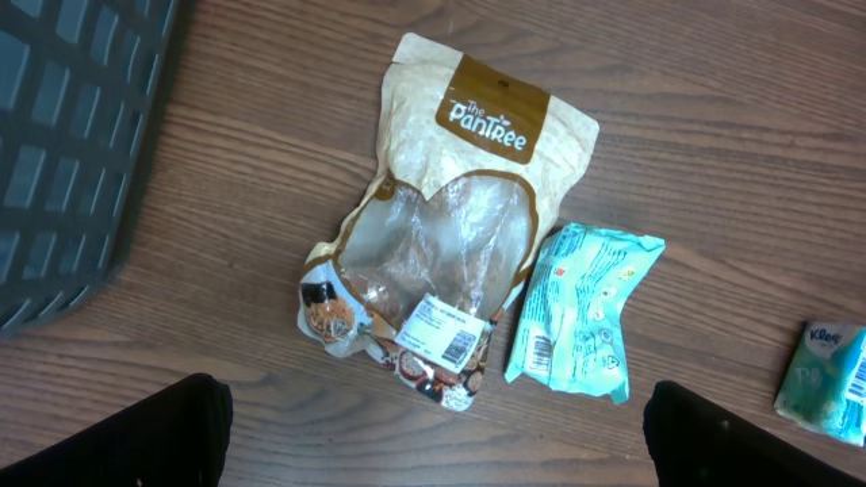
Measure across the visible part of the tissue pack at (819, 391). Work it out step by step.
Physical size ≈ 7.9 cm
Opposite edges: (819, 322), (819, 433)
Apparent size = 433 − 322 = 111 px
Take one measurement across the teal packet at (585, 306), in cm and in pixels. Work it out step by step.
Physical size ≈ 11.2 cm
Opposite edges: (565, 391), (604, 229)
Apparent size = √((604 − 565)² + (391 − 229)²) = 167 px
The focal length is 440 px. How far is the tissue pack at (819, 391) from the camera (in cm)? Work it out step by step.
Depth = focal length × physical size ÷ apparent size = 440 × 7.9 ÷ 111 = 31.3 cm
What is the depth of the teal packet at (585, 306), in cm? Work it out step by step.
Depth = focal length × physical size ÷ apparent size = 440 × 11.2 ÷ 167 = 29.5 cm
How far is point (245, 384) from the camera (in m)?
0.299
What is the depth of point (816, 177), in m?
0.337
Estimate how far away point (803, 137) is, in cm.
33.7
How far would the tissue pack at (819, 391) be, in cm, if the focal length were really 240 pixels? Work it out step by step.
Depth = focal length × physical size ÷ apparent size = 240 × 7.9 ÷ 111 = 17.1 cm
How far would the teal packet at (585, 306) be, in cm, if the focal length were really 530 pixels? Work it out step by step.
Depth = focal length × physical size ÷ apparent size = 530 × 11.2 ÷ 167 = 35.5 cm
